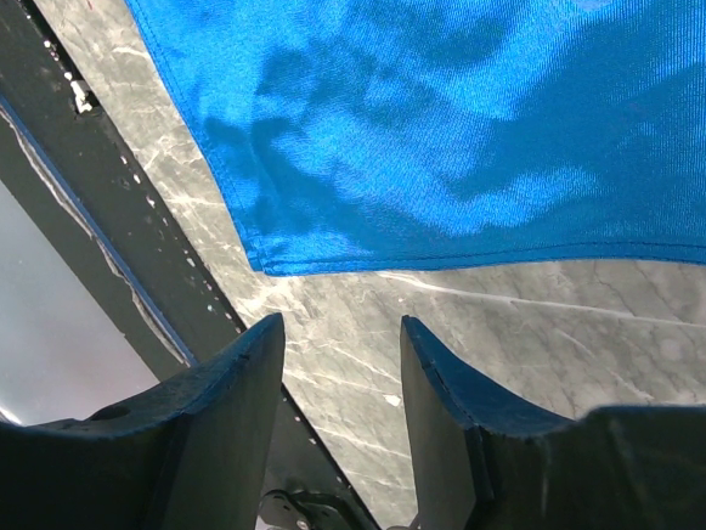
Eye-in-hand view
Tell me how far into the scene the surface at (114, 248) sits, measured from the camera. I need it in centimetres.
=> 29.5
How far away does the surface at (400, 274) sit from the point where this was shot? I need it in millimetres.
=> 209
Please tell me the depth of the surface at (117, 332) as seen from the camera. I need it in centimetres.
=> 34.8
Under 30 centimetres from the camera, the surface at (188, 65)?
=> yep
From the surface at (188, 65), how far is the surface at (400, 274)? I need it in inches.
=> 4.9
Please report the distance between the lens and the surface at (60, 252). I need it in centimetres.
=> 32.0
